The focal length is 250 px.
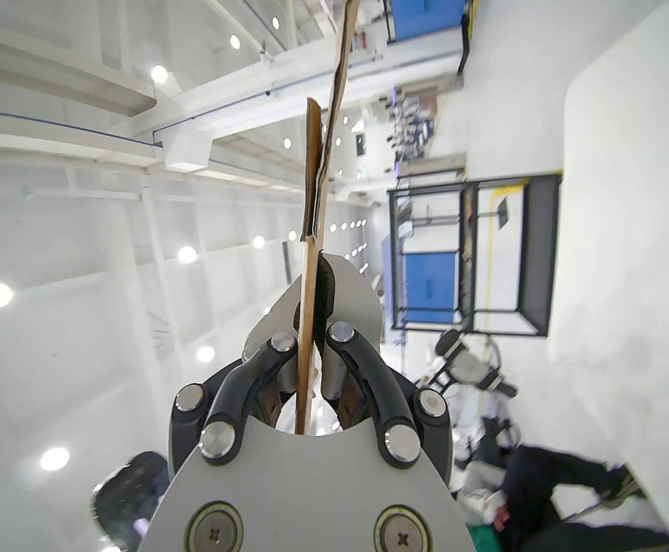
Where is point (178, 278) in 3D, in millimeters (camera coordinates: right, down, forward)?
(-1904, 46, 3606)

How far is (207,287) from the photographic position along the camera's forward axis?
13.031ft

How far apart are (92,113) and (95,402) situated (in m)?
3.18

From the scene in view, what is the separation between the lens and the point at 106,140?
2.47 metres

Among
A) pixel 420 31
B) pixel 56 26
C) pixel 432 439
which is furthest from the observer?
pixel 420 31

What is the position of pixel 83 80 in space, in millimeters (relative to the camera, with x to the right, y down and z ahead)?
(-2163, -1875, 2229)

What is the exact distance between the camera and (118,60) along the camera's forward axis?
2.61 m

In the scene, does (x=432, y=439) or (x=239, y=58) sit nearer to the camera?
(x=432, y=439)

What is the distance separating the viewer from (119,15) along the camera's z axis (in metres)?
2.56

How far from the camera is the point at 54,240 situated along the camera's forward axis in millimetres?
2521

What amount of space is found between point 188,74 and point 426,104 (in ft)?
11.77

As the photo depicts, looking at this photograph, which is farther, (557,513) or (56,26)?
(56,26)

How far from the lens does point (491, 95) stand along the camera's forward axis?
2.45m

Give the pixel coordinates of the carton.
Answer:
(314, 157)

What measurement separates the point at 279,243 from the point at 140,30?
376.9cm

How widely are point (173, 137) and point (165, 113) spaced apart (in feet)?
1.02

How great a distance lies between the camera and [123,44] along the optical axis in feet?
8.64

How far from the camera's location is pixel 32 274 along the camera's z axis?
2.37 m
